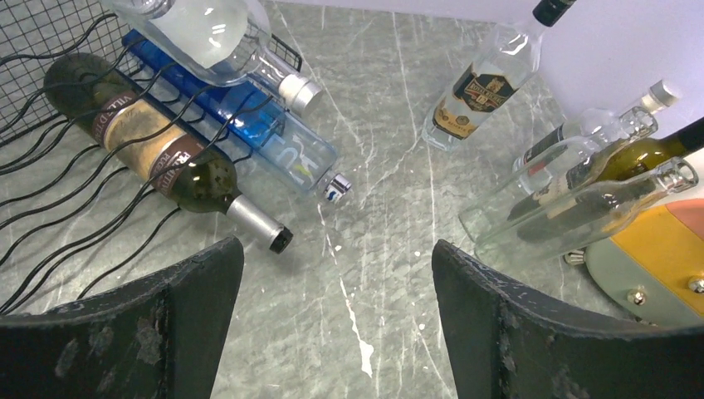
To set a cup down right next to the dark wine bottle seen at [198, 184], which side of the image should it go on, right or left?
left
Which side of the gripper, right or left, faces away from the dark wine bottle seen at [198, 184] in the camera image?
right
